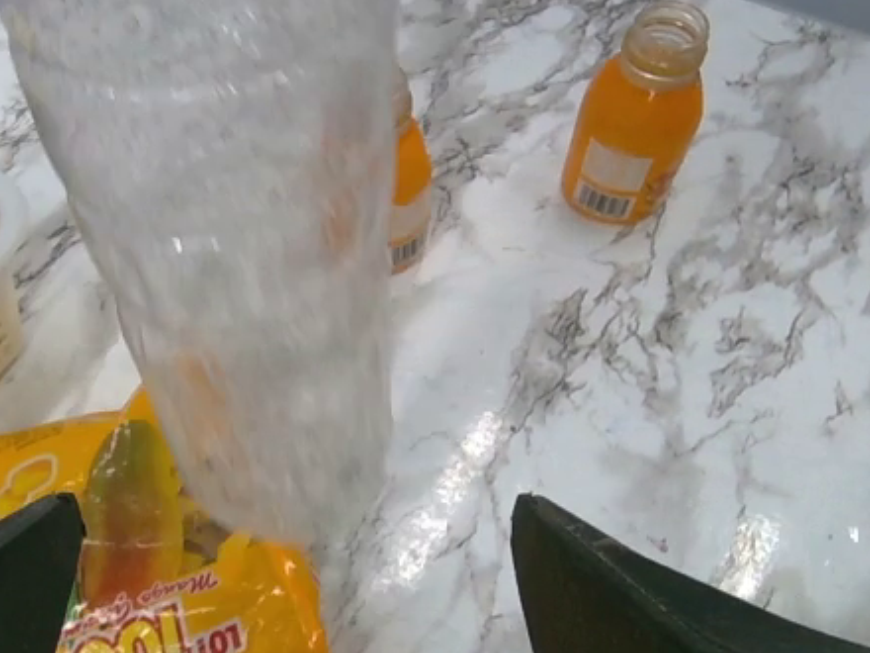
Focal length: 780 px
Say the depth of the snack pouch located at 194,630. Use cm.
Around 30.2 centimeters
Say the depth of the bottle located at 639,119. Use cm.
Around 40.3 centimeters
What width must the gripper clear to close on the bottle located at 639,119? Use cm.
Around 6.2 centimeters
